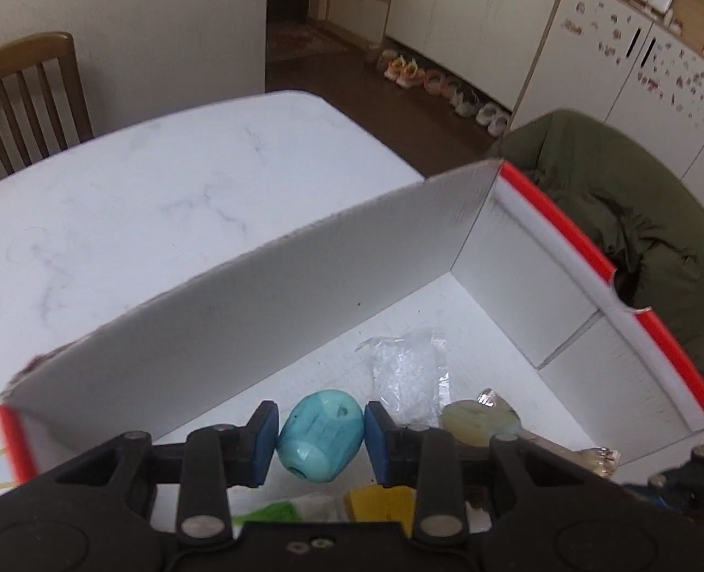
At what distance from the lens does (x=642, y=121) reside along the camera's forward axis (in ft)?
3.996

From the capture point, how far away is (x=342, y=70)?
2.109 metres

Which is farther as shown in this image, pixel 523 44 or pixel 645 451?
pixel 523 44

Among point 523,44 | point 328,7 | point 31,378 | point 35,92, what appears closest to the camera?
point 31,378

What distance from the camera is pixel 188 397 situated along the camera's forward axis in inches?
7.50

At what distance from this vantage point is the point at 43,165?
0.322 meters

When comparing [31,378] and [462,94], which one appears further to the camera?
[462,94]

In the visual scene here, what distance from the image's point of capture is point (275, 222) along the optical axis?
1.023 feet

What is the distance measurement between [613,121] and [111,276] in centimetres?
180.3

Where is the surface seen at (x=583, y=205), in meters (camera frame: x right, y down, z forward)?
(0.360, -0.130, 0.547)

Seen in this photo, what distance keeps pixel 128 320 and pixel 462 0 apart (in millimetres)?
2185

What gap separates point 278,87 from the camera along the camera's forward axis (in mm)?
1897

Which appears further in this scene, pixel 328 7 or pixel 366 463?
pixel 328 7

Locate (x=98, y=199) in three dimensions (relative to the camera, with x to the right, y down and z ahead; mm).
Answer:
(-222, -81, 302)

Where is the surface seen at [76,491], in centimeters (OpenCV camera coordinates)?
(-5.0, 3.7, 5.4)

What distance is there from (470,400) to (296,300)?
12.0 centimetres

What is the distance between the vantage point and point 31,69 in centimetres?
59.1

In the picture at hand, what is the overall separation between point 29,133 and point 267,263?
38.44 inches

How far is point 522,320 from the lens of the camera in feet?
0.855

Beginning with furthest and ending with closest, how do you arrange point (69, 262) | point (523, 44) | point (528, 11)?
point (523, 44) → point (528, 11) → point (69, 262)

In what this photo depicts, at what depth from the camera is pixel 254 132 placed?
0.380 m

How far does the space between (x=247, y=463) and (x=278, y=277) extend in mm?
93

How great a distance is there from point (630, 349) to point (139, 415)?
267mm
